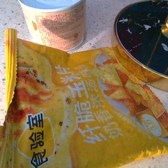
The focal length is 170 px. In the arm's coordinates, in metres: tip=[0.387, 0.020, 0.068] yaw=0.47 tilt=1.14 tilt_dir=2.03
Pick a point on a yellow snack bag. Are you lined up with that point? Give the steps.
Yellow snack bag: pixel (77, 113)
Where the gripper would land if it went straight down: (88, 147)
Gap right in the image: about -0.007 m
Gap up in the image: about 0.025 m
Image right, in the arm's axes = (cos(yaw), sin(yaw)) = (cos(0.47), sin(0.47)) = (0.892, 0.453)
Image up, in the arm's axes = (-sin(yaw), cos(yaw)) = (-0.453, 0.892)
Move = gap right * image right + gap up * image up = -0.007 * (0.892, 0.453) + 0.025 * (-0.453, 0.892) = (-0.018, 0.019) m
Goal = tip + move = (0.387, 0.020) + (-0.018, 0.019) = (0.369, 0.039) m
Distance to move = sqrt((-0.018)^2 + 0.019^2) = 0.026 m
Lined up (within 0.02 m)? 0.026 >= 0.02, so no
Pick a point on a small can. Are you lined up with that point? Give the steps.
Small can: pixel (53, 8)
Where the gripper would land if it went straight down: (88, 147)
Gap right in the image: about -0.034 m
Gap up in the image: about 0.119 m
Image right, in the arm's axes = (cos(yaw), sin(yaw)) = (cos(0.47), sin(0.47)) = (0.892, 0.453)
Image up, in the arm's axes = (-sin(yaw), cos(yaw)) = (-0.453, 0.892)
Move = gap right * image right + gap up * image up = -0.034 * (0.892, 0.453) + 0.119 * (-0.453, 0.892) = (-0.084, 0.091) m
Goal = tip + move = (0.387, 0.020) + (-0.084, 0.091) = (0.303, 0.111) m
Distance to move = sqrt((-0.084)^2 + 0.091^2) = 0.124 m
Lined up (within 0.02 m)? 0.124 >= 0.02, so no
